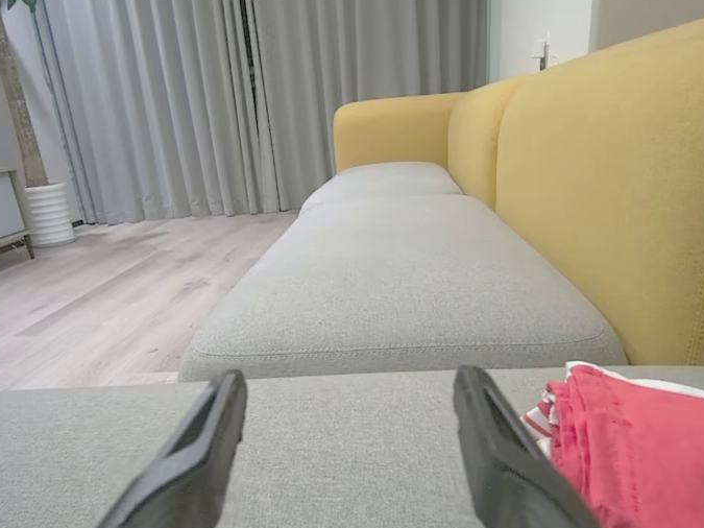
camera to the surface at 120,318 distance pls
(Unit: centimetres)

Approx. 176.6 centimetres

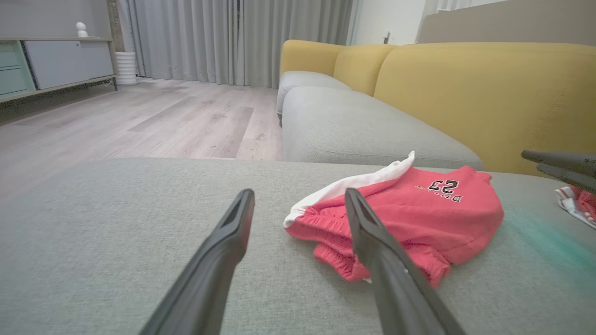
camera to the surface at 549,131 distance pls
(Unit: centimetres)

Approx. 55.9 centimetres

